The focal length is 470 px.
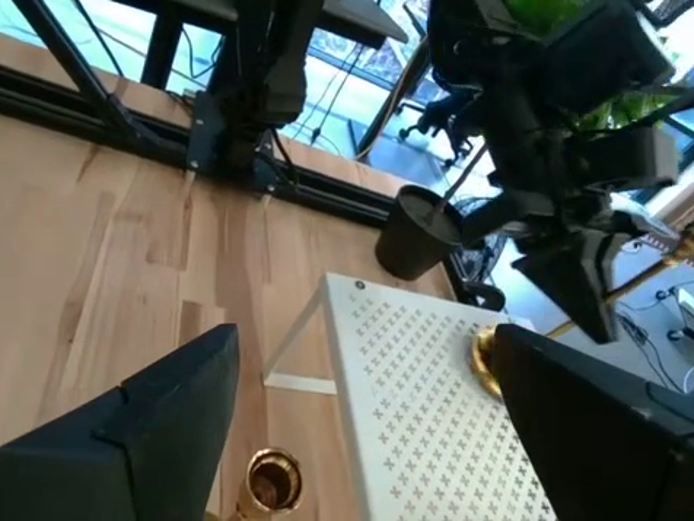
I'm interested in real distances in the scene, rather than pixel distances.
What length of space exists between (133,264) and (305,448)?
0.818ft

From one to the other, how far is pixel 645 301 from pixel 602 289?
11.927 feet

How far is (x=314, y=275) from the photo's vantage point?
59.9 cm

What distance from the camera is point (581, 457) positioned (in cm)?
7.8

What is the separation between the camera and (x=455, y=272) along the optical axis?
742 millimetres

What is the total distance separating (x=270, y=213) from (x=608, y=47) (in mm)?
434

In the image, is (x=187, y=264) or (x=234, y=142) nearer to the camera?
(x=187, y=264)

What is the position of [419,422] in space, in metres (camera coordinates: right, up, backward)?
(0.047, -0.106, -0.310)

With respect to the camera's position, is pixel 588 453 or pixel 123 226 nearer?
pixel 588 453

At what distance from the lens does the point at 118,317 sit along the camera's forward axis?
42.6 cm

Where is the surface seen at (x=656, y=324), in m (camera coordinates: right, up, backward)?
(2.068, -0.429, -3.202)

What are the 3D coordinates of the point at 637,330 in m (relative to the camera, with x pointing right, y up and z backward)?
(1.828, -0.440, -3.013)

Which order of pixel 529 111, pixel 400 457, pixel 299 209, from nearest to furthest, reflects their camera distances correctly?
pixel 400 457, pixel 529 111, pixel 299 209

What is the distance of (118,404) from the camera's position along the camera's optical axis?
6.6cm

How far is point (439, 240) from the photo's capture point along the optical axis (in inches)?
24.31

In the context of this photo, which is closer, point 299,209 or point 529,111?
point 529,111

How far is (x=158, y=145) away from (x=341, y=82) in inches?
116.35

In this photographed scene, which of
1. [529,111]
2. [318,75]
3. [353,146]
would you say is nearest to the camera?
[529,111]

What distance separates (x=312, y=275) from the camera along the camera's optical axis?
0.597 m

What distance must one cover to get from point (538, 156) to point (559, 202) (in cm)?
4.1

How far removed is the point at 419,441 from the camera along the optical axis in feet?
0.984

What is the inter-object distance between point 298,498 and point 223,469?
173 mm

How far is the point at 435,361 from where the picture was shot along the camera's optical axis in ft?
1.180
